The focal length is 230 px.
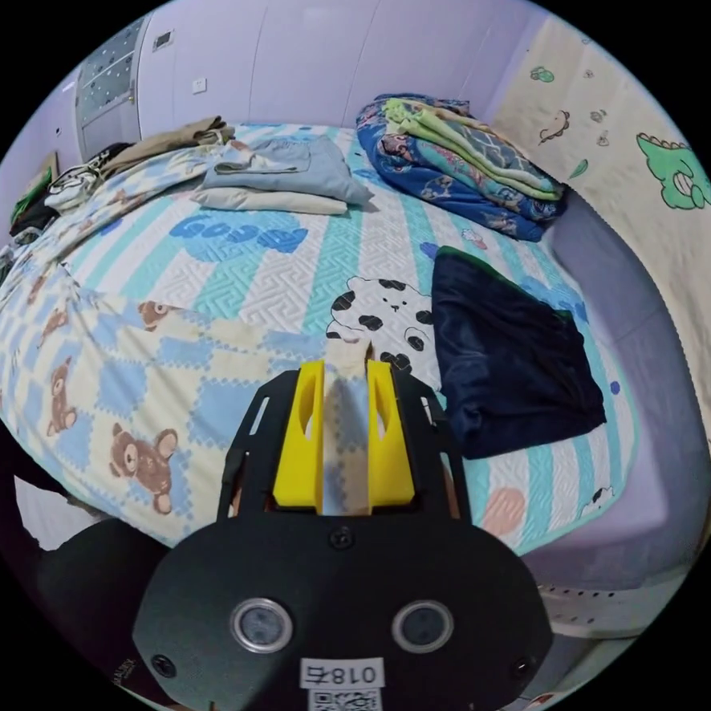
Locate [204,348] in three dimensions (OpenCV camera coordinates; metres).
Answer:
(-0.146, -0.008, 0.189)

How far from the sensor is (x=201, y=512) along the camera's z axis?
12.8 cm

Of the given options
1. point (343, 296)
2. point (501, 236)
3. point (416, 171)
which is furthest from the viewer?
point (501, 236)

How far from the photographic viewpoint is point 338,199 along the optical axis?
0.368m

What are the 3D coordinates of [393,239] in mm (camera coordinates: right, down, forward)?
(66, -199, 359)

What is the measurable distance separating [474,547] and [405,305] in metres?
0.279

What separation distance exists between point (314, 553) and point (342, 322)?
0.232m

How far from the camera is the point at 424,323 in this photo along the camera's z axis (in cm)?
28.5

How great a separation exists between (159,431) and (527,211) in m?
0.859

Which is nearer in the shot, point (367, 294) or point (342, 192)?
point (367, 294)

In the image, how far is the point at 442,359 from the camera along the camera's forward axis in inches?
9.82

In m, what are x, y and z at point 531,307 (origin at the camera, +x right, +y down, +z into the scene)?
(0.301, -0.084, 0.315)

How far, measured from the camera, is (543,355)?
0.267 metres

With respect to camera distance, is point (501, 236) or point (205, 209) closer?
point (205, 209)

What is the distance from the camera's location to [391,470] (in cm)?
6.6

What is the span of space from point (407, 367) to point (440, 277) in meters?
0.161

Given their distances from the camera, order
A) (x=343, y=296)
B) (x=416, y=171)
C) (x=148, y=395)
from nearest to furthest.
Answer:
(x=148, y=395) < (x=343, y=296) < (x=416, y=171)

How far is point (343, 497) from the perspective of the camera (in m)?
0.154

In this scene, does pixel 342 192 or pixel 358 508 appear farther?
pixel 342 192

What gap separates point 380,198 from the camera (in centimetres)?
43.2

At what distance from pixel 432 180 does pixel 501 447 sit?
561mm

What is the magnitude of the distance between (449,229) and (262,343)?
458 millimetres

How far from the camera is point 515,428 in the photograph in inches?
8.11
